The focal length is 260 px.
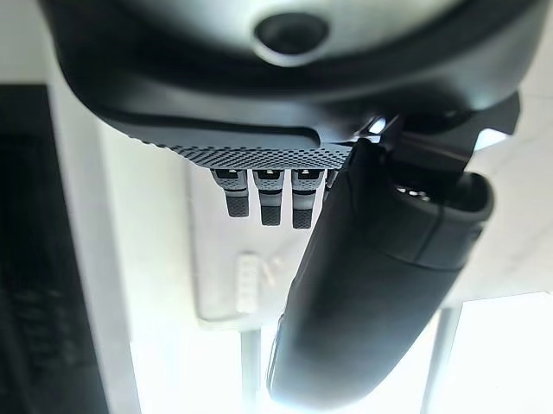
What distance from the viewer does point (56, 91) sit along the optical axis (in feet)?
0.68

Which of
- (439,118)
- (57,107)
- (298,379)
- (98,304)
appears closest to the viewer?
(439,118)

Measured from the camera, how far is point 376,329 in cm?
6.0

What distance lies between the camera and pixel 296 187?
0.16 meters

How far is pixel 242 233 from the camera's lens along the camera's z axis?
78.6cm

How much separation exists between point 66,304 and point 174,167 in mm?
365

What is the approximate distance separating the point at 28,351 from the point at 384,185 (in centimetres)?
41.8

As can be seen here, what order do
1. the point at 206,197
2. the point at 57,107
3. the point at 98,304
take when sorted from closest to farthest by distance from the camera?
the point at 57,107, the point at 98,304, the point at 206,197

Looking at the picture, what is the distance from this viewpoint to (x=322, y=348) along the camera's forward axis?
0.07m

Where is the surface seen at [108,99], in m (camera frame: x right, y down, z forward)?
(-0.037, -0.024, 0.054)

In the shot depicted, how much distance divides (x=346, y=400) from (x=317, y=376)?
0.57 inches

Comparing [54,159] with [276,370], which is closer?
[276,370]

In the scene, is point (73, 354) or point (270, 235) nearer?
point (73, 354)

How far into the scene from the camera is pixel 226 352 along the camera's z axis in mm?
905

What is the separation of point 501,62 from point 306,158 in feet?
0.20

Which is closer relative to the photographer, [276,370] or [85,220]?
[276,370]

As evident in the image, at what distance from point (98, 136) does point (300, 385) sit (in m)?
0.26

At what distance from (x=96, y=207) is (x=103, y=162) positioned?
4.2 cm

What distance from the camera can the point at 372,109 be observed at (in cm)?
5.1

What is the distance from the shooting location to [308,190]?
16.3 centimetres

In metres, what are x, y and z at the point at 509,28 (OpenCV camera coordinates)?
(0.032, -0.028, 0.038)

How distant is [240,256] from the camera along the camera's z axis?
0.79 metres

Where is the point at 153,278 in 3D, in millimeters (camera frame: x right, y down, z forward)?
(-220, 96, 423)
